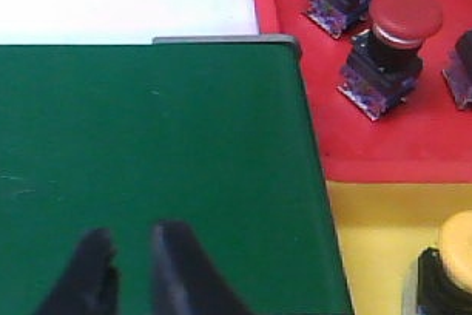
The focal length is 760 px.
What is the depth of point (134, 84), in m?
0.381
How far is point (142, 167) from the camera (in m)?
0.352
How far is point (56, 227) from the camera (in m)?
0.332
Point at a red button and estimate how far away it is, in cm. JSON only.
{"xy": [406, 16], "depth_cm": 40.2}
